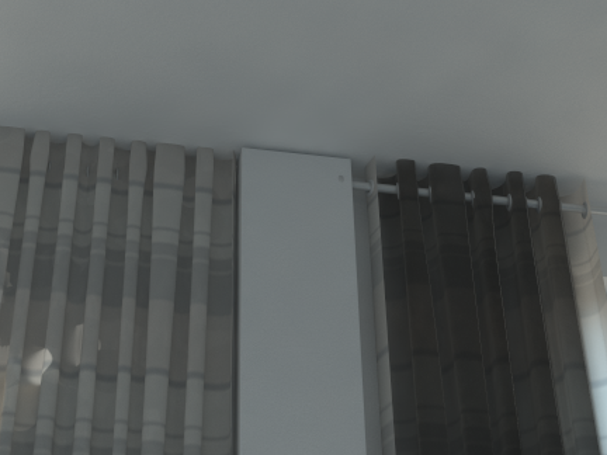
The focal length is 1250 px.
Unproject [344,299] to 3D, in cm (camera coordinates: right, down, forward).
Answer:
(13, 23, 393)

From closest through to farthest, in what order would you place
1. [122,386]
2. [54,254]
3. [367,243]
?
[122,386], [54,254], [367,243]

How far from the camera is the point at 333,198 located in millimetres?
4139

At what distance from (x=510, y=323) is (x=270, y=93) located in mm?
1093

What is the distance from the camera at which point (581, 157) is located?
4301mm

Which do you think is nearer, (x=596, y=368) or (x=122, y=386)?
(x=122, y=386)

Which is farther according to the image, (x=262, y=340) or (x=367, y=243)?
(x=367, y=243)

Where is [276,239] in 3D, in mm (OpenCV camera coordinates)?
(-89, 39, 3999)

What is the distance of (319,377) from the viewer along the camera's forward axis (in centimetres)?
375

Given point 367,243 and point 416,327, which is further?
point 367,243

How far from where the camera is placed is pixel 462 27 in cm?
375

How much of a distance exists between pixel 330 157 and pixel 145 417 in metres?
1.15

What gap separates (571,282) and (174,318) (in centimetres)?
131

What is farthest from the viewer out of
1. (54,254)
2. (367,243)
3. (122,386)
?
(367,243)

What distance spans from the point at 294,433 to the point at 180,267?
2.27ft

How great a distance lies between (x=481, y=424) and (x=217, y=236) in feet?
3.41

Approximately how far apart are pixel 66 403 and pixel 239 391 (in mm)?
511

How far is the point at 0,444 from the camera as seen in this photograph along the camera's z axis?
136 inches

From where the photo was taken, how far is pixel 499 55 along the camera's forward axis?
3857 mm

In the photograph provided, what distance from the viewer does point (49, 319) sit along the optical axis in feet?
12.2

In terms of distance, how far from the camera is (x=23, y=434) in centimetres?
355

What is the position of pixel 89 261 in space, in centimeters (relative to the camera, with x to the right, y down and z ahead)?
(-67, 11, 387)

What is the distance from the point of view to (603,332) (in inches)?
163
